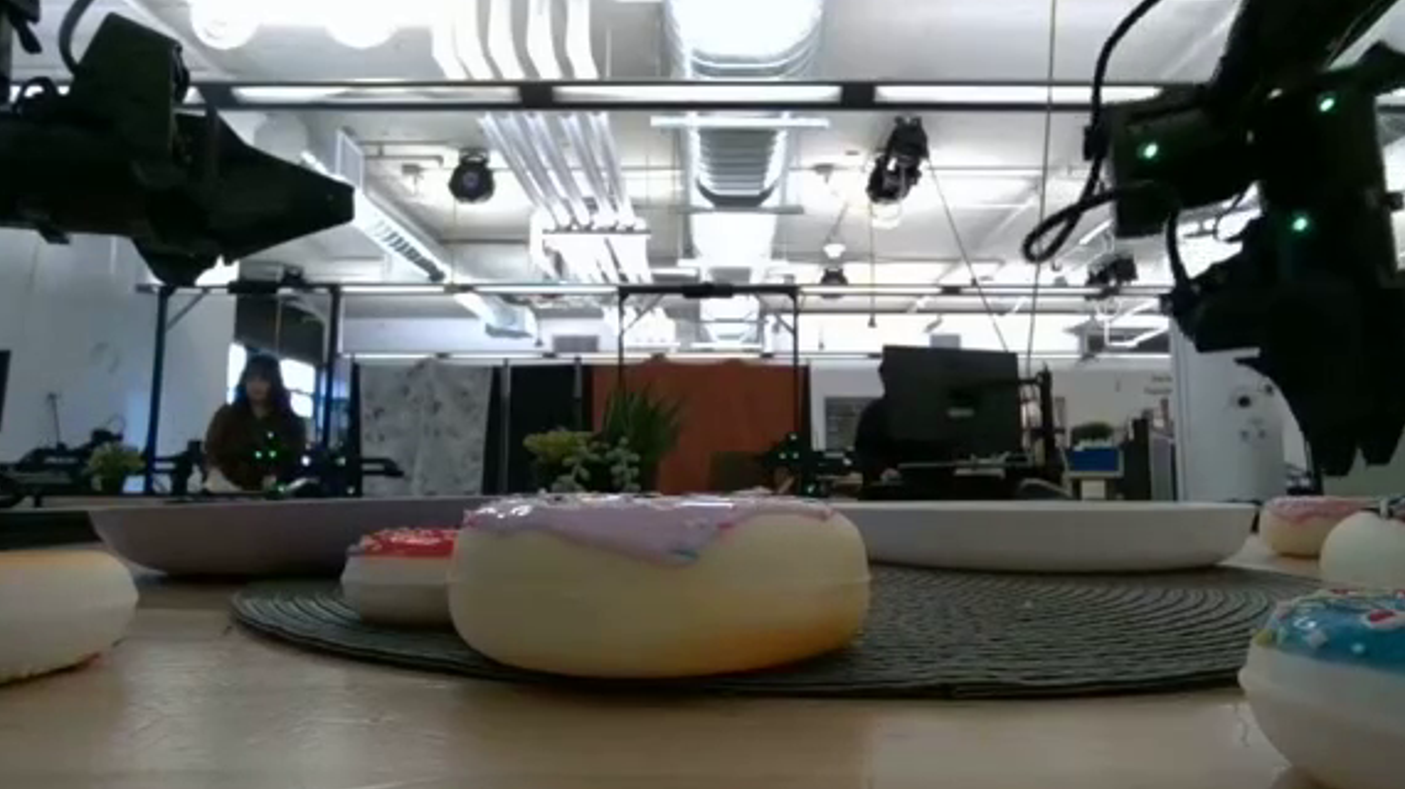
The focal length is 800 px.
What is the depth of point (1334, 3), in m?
0.409
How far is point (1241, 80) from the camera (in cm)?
43.2
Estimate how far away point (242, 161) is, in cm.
42.4
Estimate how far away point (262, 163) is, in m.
0.429
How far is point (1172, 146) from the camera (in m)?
0.439
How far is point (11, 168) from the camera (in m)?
0.378
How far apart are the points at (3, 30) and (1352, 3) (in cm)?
68.0
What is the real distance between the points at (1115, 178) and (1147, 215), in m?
0.033
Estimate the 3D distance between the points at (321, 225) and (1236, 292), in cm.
52.6
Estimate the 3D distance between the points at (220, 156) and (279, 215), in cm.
3.9
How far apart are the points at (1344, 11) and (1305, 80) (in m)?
0.036
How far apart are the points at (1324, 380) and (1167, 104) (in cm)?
17.5
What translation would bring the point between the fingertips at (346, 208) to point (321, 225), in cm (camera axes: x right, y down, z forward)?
-1.4, 1.0, 0.0
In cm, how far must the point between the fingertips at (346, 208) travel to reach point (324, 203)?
2.0
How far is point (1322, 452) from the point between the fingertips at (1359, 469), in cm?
3.3
